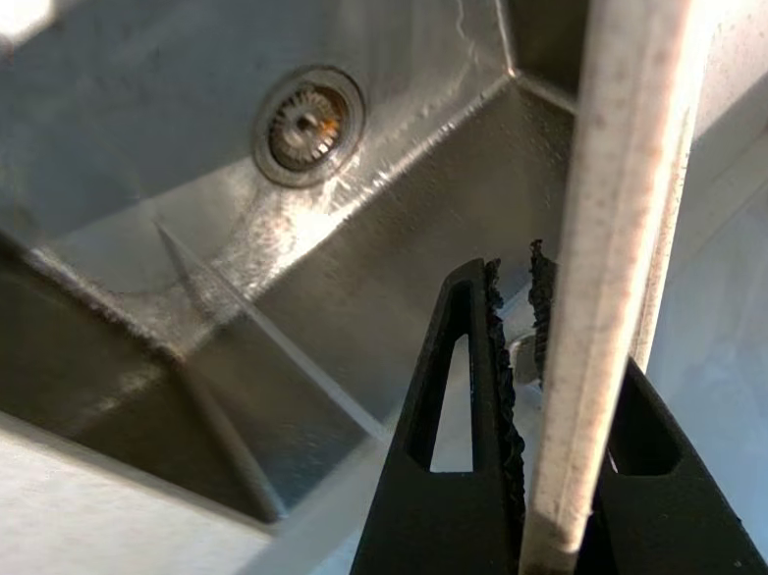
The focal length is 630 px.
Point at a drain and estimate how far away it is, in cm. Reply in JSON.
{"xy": [307, 130], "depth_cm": 57.2}
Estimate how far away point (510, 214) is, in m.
0.629
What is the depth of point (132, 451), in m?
0.395
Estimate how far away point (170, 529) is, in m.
0.410
